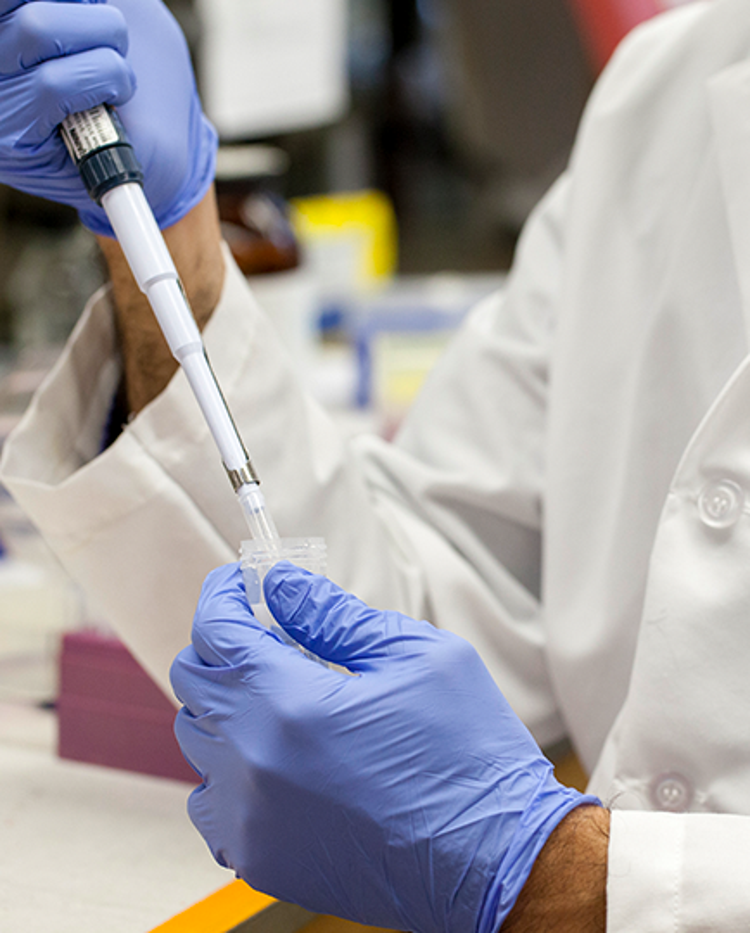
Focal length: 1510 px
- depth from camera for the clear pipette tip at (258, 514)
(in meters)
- Estimated at 0.543 m.
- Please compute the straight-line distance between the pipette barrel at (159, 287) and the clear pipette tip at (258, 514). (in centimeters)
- The distance is about 8.9 cm.
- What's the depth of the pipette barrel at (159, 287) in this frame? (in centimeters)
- Roughly 54.4 cm.
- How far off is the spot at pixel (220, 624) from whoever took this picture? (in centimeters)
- 51.0 cm.
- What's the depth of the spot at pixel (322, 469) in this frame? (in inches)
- The spot at pixel (322, 469) sits about 26.2 in away.
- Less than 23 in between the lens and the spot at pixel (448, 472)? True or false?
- false
